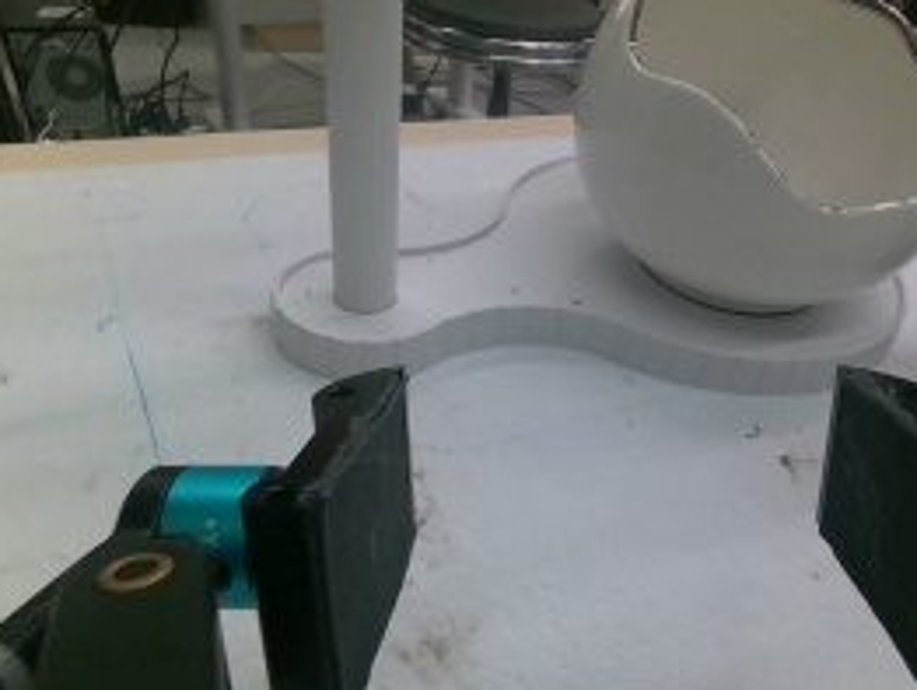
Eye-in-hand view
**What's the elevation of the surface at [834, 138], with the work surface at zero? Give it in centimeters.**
Its height is 6.0 centimeters.

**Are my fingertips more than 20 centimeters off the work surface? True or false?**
False.

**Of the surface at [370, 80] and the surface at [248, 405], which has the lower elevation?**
The surface at [248, 405] is lower.

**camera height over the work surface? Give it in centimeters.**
It's 15.6 centimeters up.

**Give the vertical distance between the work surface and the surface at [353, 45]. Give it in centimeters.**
Its height is 9.3 centimeters.

